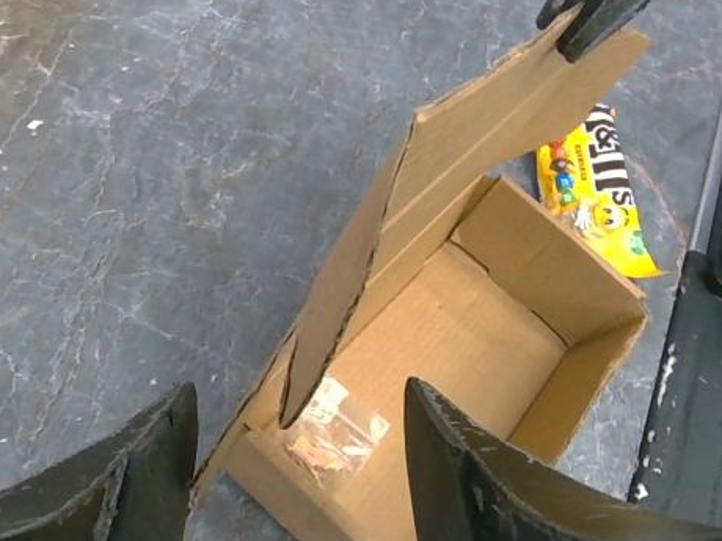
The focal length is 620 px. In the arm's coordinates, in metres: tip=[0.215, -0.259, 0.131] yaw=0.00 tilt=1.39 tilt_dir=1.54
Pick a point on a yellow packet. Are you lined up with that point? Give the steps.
Yellow packet: at (583, 174)
Spot straight below the gripper: (258, 489)
Gap right in the image ≈ 0.184 m
Gap up in the image ≈ 0.192 m
Image right, in the arm's axes = (cos(yaw), sin(yaw)) = (cos(0.00), sin(0.00)) = (1.000, 0.000)
Image up, in the arm's axes = (-sin(yaw), cos(yaw)) = (0.000, 1.000)
Move = gap right × image right + gap up × image up = 0.184 × (1.000, 0.000) + 0.192 × (0.000, 1.000) = (0.184, 0.192) m
Goal = tip + move = (0.215, -0.259) + (0.184, 0.192) = (0.399, -0.067) m
Length of the move = √(0.184² + 0.192²) = 0.266 m
Lined up (within 0.02 m)? 0.266 ≥ 0.02, so no
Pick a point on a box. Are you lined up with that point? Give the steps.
Box: at (449, 284)
Spot straight below the gripper: (258, 489)
Gap right in the image ≈ 0.100 m
Gap up in the image ≈ 0.119 m
Image right, in the arm's axes = (cos(yaw), sin(yaw)) = (cos(0.00), sin(0.00)) = (1.000, 0.000)
Image up, in the arm's axes = (-sin(yaw), cos(yaw)) = (0.000, 1.000)
Move = gap right × image right + gap up × image up = 0.100 × (1.000, 0.000) + 0.119 × (0.000, 1.000) = (0.100, 0.119) m
Goal = tip + move = (0.215, -0.259) + (0.100, 0.119) = (0.315, -0.140) m
Length of the move = √(0.100² + 0.119²) = 0.155 m
Lined up (within 0.02 m)? 0.155 ≥ 0.02, so no
